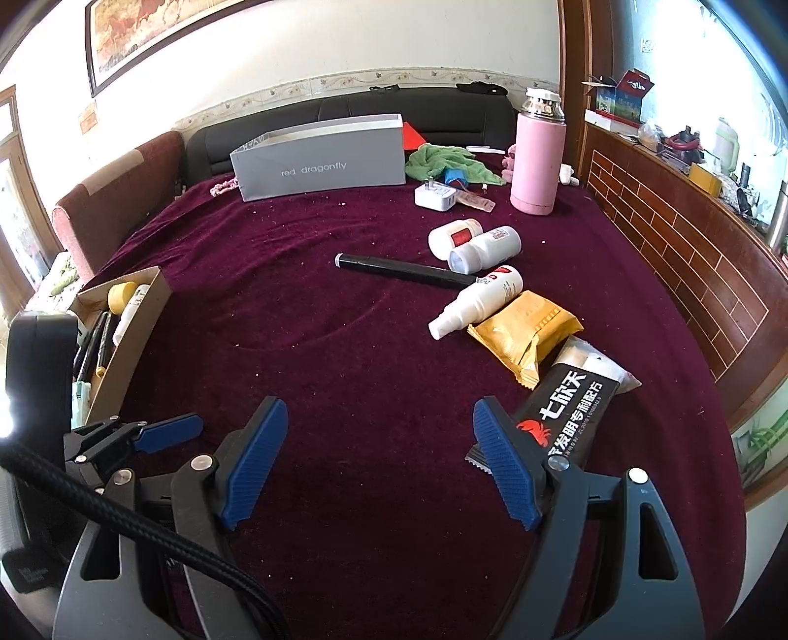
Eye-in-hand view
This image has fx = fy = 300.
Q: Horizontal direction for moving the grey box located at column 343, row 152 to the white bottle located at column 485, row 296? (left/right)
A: right
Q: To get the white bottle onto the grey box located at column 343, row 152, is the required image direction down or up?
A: up
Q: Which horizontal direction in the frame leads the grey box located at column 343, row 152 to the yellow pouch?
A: right
